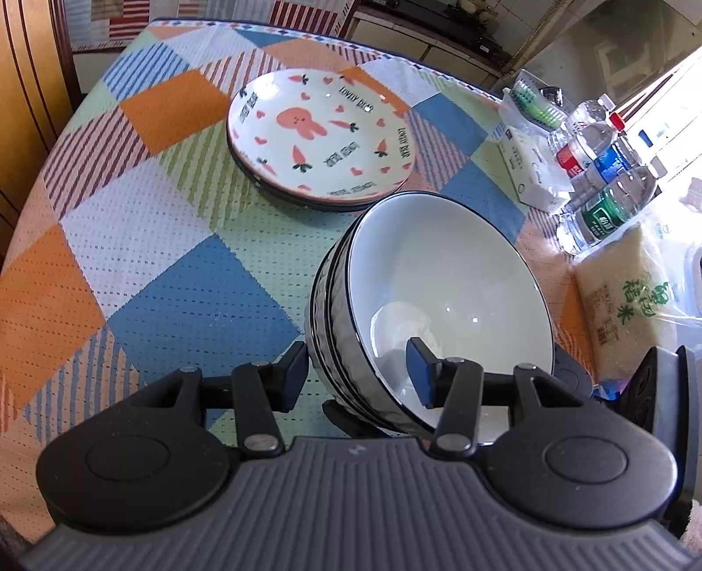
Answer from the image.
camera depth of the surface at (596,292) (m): 0.366
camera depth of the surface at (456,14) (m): 1.112
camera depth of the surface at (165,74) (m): 0.331
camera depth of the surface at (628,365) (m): 0.308
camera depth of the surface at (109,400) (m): 0.179
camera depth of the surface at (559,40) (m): 0.765
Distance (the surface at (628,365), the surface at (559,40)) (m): 1.105
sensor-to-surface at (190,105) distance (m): 0.321
